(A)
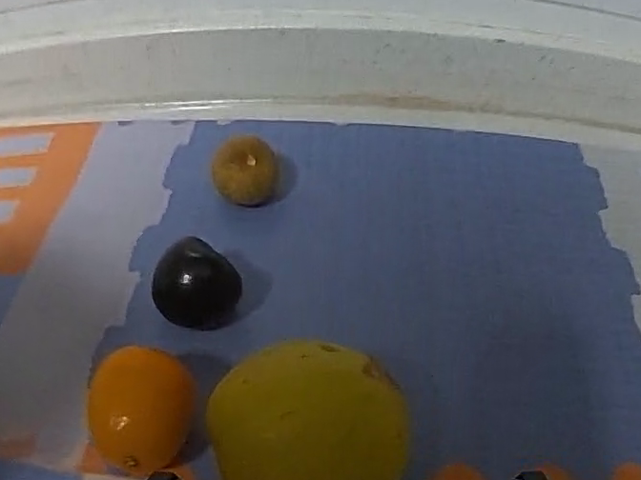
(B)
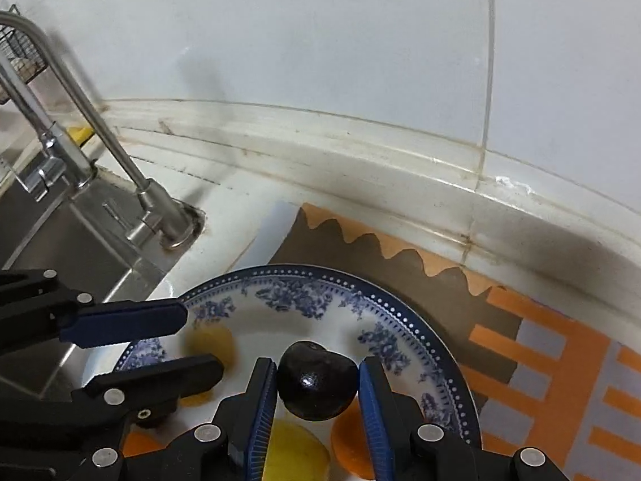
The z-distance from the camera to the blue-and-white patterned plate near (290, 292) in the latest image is 19.9 centimeters.
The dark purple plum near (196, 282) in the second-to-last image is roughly 3.0 centimeters across.
